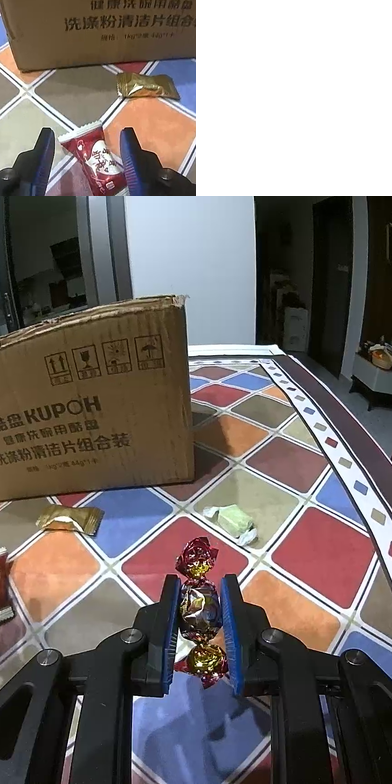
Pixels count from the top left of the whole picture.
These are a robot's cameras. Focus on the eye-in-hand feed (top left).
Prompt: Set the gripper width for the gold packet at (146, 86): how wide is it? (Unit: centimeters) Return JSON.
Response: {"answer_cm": 2.0}

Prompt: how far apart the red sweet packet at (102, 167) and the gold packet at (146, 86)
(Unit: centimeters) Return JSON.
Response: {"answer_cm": 8.5}

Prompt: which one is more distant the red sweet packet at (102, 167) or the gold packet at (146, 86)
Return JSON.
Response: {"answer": "gold packet"}

